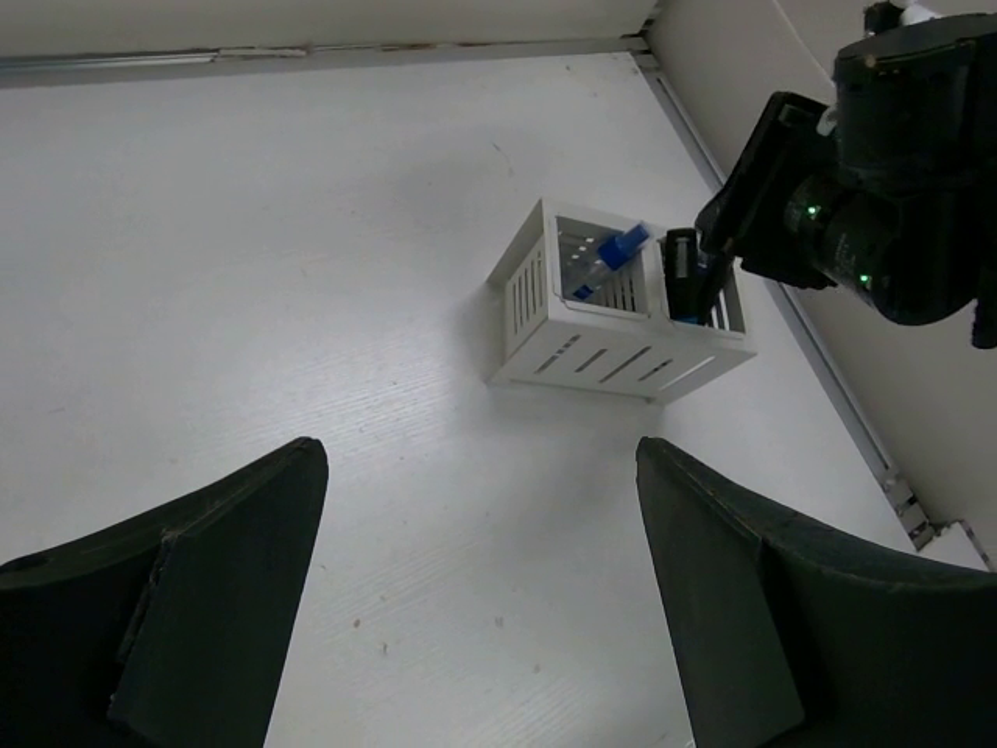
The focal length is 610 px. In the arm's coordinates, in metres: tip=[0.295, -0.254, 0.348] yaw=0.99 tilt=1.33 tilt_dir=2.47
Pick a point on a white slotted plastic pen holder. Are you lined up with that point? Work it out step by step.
White slotted plastic pen holder: pixel (617, 343)
Going straight down, the gripper lands at: (327, 587)
Offset right in the picture: about 0.185 m
Offset up in the picture: about 0.174 m
Picture right, in the arm's axes = (cos(yaw), sin(yaw)) = (cos(0.99), sin(0.99)) = (0.549, 0.836)
Picture up, in the arm's axes = (-sin(yaw), cos(yaw)) = (-0.836, 0.549)
Move = offset right * picture right + offset up * picture up = 0.185 * (0.549, 0.836) + 0.174 * (-0.836, 0.549) = (-0.044, 0.250) m
Goal = tip + move = (0.295, -0.254) + (-0.044, 0.250) = (0.251, -0.004) m
Length of the move = sqrt((-0.044)^2 + 0.250^2) = 0.254 m
Lined up (within 0.02 m)? 0.254 >= 0.02, so no
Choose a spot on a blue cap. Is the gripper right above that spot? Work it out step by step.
Blue cap: pixel (617, 250)
Going straight down, the gripper lands at: (327, 587)
Offset right in the picture: about 0.180 m
Offset up in the picture: about 0.246 m
Picture right, in the arm's axes = (cos(yaw), sin(yaw)) = (cos(0.99), sin(0.99)) = (0.549, 0.836)
Picture up, in the arm's axes = (-sin(yaw), cos(yaw)) = (-0.836, 0.549)
Move = offset right * picture right + offset up * picture up = 0.180 * (0.549, 0.836) + 0.246 * (-0.836, 0.549) = (-0.107, 0.286) m
Goal = tip + move = (0.295, -0.254) + (-0.107, 0.286) = (0.188, 0.032) m
Length of the move = sqrt((-0.107)^2 + 0.286^2) = 0.305 m
Lined up (within 0.02 m)? 0.305 >= 0.02, so no
